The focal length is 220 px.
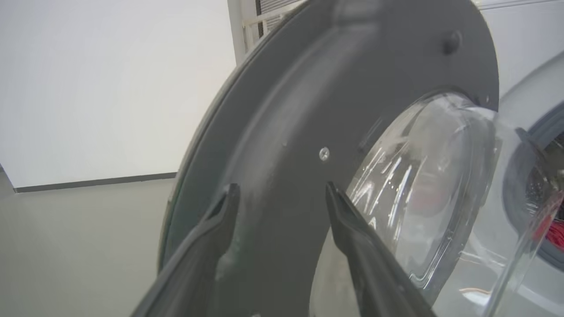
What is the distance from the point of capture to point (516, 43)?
287 mm

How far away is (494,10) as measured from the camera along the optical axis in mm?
290

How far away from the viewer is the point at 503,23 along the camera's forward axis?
0.288 metres
